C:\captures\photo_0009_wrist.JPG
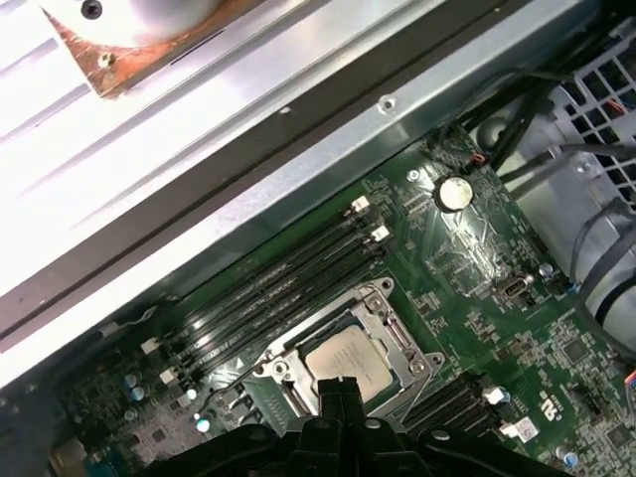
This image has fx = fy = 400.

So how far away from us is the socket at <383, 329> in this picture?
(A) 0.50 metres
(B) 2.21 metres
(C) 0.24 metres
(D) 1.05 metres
C
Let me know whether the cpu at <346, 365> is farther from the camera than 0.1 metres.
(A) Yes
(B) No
A
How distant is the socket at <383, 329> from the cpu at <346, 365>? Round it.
0.03 metres
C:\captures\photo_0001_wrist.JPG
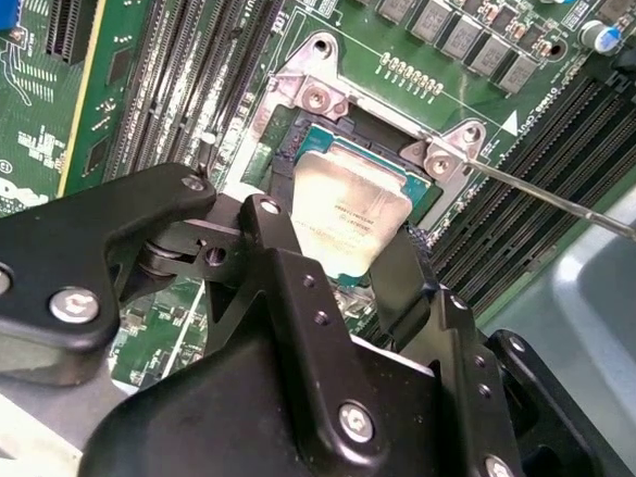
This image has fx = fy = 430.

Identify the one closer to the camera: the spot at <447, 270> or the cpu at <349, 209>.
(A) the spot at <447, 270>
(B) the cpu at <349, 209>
B
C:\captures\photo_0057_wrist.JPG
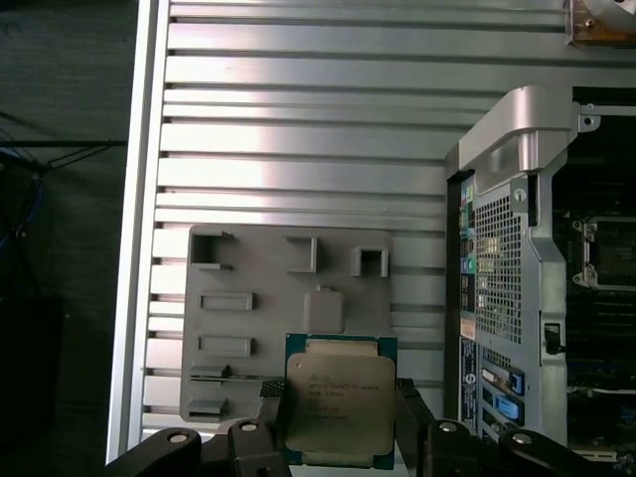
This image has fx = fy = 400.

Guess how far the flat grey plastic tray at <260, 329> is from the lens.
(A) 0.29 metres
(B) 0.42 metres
B
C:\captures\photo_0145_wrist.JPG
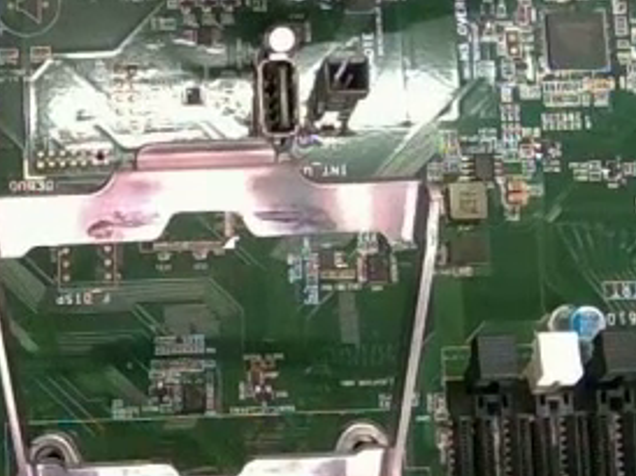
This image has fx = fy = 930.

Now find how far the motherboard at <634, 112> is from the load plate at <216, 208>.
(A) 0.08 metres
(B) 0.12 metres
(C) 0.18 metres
A
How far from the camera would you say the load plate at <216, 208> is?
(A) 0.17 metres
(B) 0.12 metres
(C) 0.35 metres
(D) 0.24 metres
A
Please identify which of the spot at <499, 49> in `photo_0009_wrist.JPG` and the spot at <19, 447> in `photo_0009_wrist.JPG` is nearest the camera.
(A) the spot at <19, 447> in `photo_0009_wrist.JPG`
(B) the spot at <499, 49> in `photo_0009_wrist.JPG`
B
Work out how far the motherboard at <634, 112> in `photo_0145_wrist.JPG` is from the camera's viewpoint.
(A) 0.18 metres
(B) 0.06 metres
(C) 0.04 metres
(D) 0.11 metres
A
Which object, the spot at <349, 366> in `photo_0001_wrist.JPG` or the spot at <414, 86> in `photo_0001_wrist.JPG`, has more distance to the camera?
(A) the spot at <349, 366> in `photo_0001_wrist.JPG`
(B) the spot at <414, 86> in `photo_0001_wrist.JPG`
B
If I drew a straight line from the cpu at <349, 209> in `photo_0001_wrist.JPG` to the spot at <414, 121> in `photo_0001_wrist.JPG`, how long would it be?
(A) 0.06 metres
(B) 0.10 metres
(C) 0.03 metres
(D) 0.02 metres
C
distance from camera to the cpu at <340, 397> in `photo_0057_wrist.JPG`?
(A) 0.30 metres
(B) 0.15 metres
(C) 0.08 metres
B
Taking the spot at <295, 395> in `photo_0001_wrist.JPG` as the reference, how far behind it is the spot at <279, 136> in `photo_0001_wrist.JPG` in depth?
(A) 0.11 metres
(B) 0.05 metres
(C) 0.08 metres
C
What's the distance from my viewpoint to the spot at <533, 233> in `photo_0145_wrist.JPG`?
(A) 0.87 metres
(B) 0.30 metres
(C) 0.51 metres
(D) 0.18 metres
D
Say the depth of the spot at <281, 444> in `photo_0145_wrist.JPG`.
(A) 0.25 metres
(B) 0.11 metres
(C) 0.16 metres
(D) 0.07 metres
C
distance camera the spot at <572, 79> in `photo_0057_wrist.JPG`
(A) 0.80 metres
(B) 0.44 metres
B
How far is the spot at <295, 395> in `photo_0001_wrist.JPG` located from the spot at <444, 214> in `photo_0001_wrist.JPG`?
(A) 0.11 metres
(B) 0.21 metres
A
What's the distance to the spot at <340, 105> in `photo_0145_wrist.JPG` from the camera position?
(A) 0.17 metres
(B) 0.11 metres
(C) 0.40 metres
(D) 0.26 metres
A
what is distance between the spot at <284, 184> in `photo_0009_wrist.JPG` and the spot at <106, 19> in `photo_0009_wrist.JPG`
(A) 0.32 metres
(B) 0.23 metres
B
